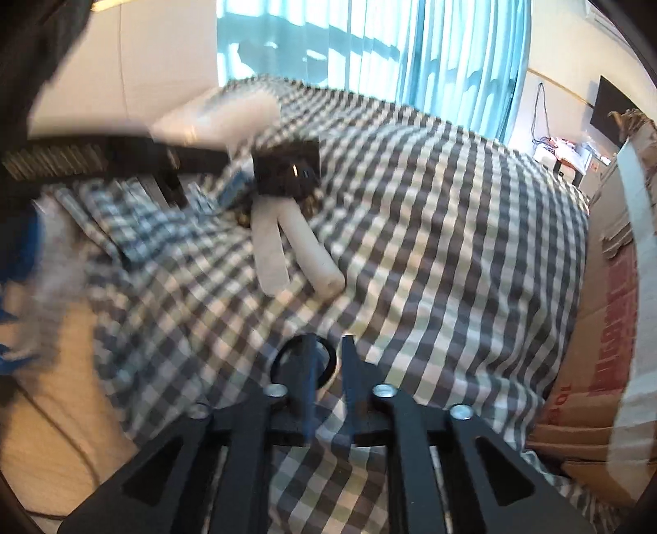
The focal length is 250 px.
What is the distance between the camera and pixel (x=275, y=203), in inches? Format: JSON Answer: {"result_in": 8.7}
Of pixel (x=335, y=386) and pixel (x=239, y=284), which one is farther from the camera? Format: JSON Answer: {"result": "pixel (x=239, y=284)"}
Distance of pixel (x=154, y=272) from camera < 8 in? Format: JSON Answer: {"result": true}
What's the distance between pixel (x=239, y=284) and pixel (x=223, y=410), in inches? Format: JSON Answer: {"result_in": 4.6}
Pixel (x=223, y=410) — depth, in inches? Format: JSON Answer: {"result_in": 2.8}
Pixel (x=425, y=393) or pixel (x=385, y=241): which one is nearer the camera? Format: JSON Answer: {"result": "pixel (x=425, y=393)"}
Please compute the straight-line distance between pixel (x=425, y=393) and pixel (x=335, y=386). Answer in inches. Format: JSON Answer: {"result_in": 2.0}
